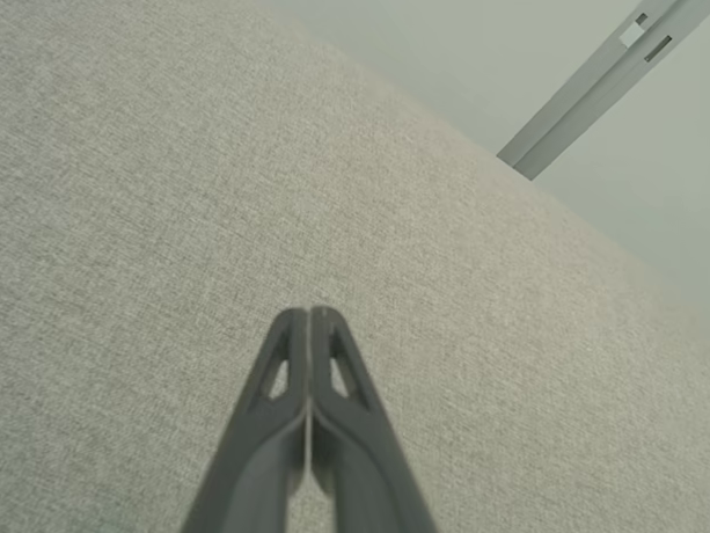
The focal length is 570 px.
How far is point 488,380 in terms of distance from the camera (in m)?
0.247

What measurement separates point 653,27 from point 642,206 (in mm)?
247

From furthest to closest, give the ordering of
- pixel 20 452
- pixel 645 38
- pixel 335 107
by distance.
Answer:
pixel 645 38, pixel 335 107, pixel 20 452

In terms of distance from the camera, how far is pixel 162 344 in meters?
0.168

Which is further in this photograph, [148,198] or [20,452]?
[148,198]

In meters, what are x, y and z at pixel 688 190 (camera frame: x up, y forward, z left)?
(0.098, 0.792, -0.435)

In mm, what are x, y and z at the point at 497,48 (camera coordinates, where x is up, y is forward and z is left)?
(256, 703, -166)

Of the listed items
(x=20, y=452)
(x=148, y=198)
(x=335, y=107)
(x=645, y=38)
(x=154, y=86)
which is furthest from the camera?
(x=645, y=38)

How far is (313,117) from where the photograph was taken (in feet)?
1.000

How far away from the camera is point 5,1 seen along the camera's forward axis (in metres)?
0.223

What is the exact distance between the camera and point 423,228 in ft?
0.967

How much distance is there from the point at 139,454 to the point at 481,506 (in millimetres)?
123

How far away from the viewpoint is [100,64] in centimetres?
23.1

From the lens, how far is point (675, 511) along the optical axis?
0.270 m

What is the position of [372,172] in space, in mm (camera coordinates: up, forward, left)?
(49, 302, -9)

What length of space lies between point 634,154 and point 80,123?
2.419 feet

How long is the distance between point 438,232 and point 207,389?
0.169 meters

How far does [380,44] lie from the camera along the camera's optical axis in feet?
2.319

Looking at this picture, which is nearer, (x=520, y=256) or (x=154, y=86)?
(x=154, y=86)

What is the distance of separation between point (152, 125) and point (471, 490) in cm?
18.6

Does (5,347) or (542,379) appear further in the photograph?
(542,379)

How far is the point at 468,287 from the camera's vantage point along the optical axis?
0.284 meters

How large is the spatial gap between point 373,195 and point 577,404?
13.9 cm
